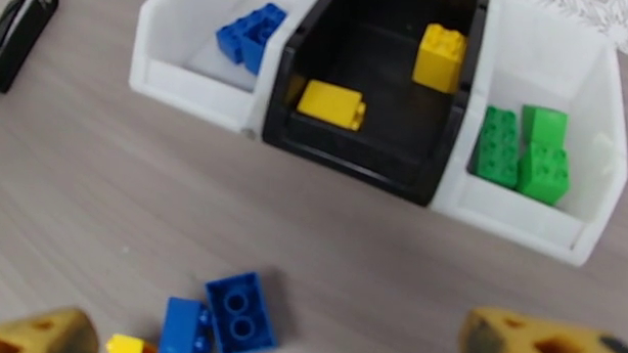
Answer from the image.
(1) To set a cup at the far right of the pair in the image, next to which object should it go, the green studded brick at (x=543, y=123) or the small yellow brick at (x=332, y=103)?
Solution: the green studded brick
(2) If this photo were mirrored horizontally, would the green studded brick at (x=543, y=123) appear to the left or right of the square blue brick at (x=241, y=324)?
Solution: left
